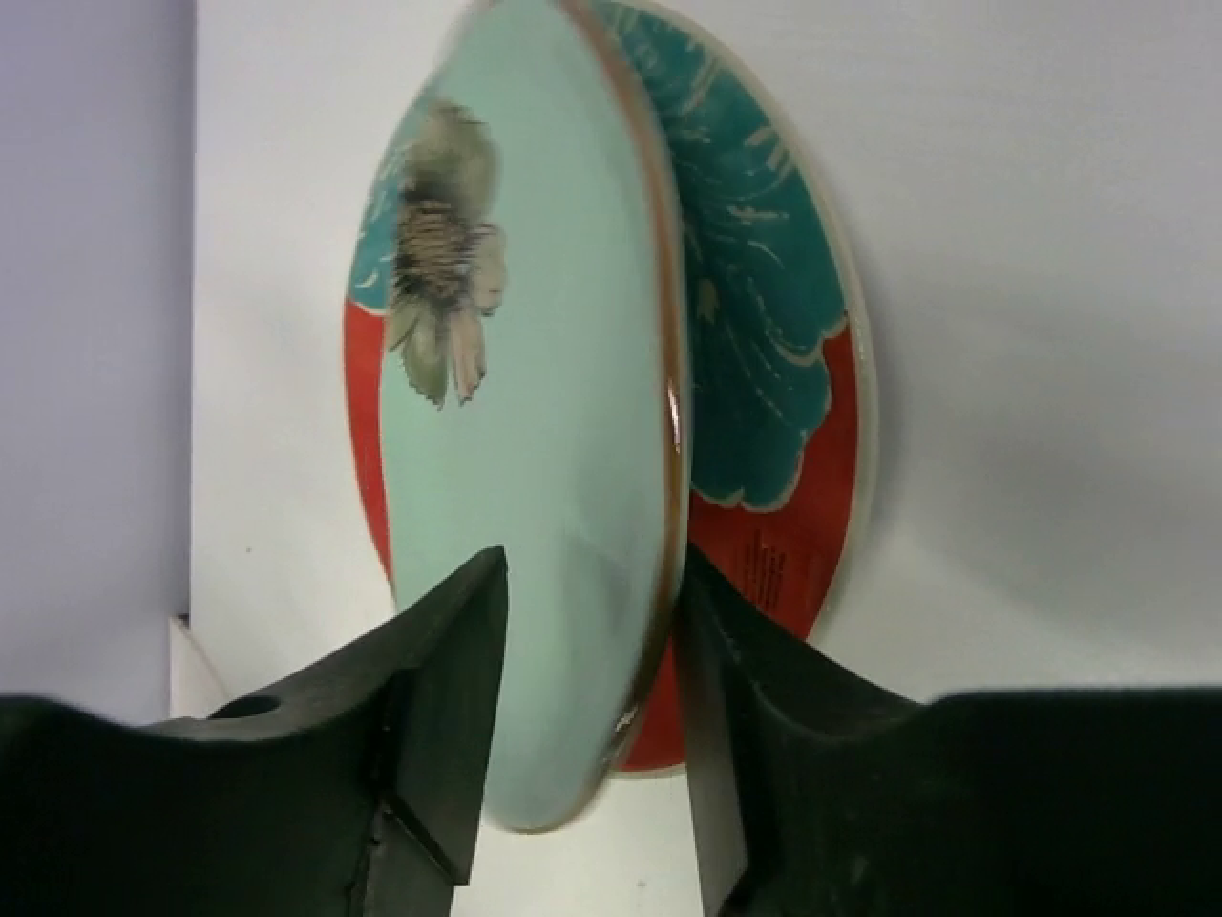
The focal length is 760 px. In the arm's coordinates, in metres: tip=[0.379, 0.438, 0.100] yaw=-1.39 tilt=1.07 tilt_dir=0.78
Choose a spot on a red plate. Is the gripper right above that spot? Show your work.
Red plate: pixel (785, 535)
Where the gripper would land: (614, 556)
Offset right in the image ≈ 0.021 m
Offset up in the image ≈ 0.003 m
Image right, in the arm's axes = (cos(yaw), sin(yaw)) = (cos(-1.39), sin(-1.39)) = (0.180, -0.984)
Image up, in the arm's axes = (-sin(yaw), cos(yaw)) = (0.984, 0.180)
Move = offset right · image right + offset up · image up = 0.021 · (0.180, -0.984) + 0.003 · (0.984, 0.180) = (0.007, -0.020) m
New position = tip + move = (0.379, 0.438) + (0.007, -0.020) = (0.386, 0.418) m
Length of the move = √(0.007² + (-0.020)²) = 0.021 m
Lined up (within 0.02 m)? 0.021 ≥ 0.02, so no
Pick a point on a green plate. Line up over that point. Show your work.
Green plate: pixel (556, 480)
Where the gripper would land: (614, 556)
Offset right in the image ≈ -0.027 m
Offset up in the image ≈ 0.014 m
Image right, in the arm's axes = (cos(yaw), sin(yaw)) = (cos(-1.39), sin(-1.39)) = (0.180, -0.984)
Image up, in the arm's axes = (-sin(yaw), cos(yaw)) = (0.984, 0.180)
Move = offset right · image right + offset up · image up = -0.027 · (0.180, -0.984) + 0.014 · (0.984, 0.180) = (0.009, 0.029) m
New position = tip + move = (0.379, 0.438) + (0.009, 0.029) = (0.388, 0.467) m
Length of the move = √(0.009² + 0.029²) = 0.030 m
Lined up already (within 0.02 m)? 0.030 ≥ 0.02, so no
